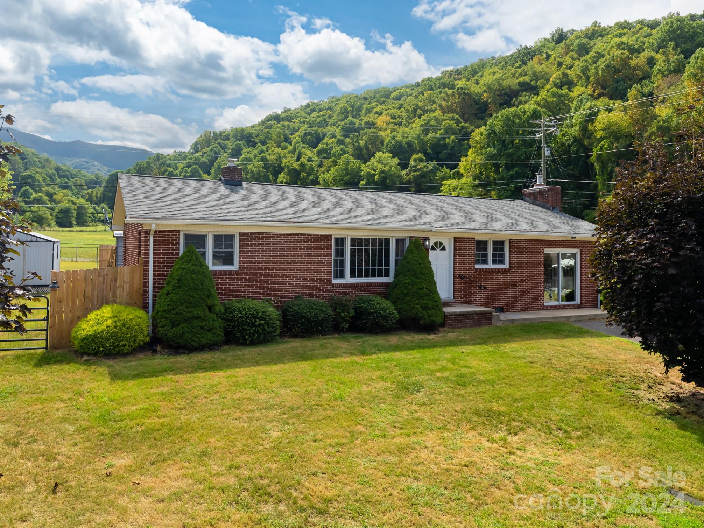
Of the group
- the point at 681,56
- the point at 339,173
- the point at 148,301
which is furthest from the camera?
the point at 339,173

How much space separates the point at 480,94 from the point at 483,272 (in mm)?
48607

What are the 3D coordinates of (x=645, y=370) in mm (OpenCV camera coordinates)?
(6057, 2203, 9216)

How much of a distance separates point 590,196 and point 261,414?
44382 millimetres

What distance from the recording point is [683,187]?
7014 millimetres

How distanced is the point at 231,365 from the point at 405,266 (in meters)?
6.13

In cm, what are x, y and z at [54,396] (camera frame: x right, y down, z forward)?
(-470, 209, 707)

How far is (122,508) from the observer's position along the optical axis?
4270 mm

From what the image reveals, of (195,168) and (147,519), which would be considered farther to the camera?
(195,168)

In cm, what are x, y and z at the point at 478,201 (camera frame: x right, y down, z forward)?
(563, -278, 1981)

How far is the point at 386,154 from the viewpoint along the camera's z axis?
5922 cm

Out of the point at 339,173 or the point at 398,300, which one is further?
the point at 339,173

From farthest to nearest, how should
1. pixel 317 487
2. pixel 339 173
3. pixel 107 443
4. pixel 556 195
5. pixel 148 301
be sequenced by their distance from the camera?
1. pixel 339 173
2. pixel 556 195
3. pixel 148 301
4. pixel 107 443
5. pixel 317 487

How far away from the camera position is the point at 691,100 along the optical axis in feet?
31.5

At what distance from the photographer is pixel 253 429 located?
19.8 feet

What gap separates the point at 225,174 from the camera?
1532 centimetres

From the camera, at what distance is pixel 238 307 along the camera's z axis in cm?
1076

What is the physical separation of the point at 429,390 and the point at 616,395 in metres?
3.32

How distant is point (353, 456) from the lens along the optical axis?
5386 millimetres

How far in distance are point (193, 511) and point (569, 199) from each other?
43.9 metres

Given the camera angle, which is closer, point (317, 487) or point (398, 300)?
point (317, 487)

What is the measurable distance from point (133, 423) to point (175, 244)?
5942 mm

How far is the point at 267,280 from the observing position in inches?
481
